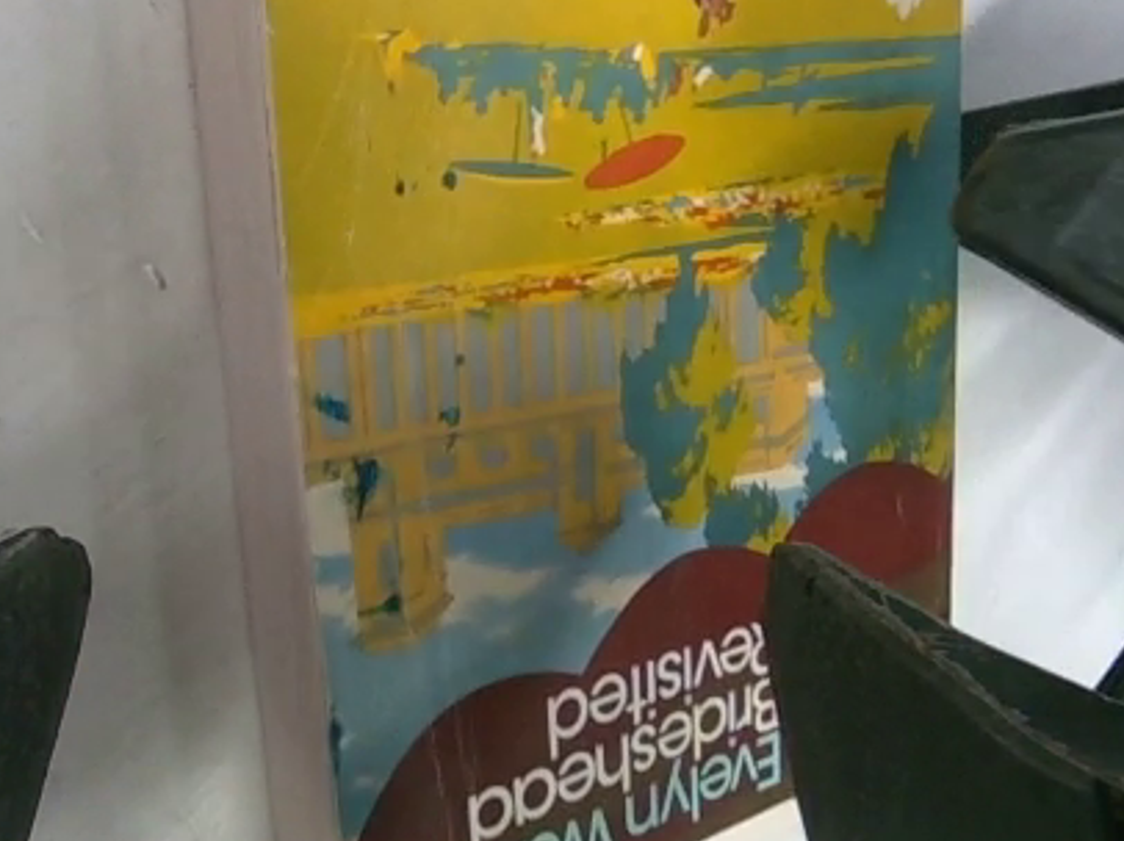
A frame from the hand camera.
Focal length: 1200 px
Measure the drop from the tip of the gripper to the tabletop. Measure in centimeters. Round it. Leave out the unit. 3
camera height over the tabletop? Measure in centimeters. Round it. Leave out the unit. 15
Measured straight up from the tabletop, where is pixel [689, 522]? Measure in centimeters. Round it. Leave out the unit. 2
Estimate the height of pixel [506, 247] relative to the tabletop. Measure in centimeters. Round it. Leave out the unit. 2
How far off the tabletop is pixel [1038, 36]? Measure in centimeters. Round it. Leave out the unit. 0
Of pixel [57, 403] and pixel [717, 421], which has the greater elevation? pixel [717, 421]
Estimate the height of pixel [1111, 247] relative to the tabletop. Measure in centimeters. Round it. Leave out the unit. 8
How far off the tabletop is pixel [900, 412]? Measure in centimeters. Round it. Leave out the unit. 2
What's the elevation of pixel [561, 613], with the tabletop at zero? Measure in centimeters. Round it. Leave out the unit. 2
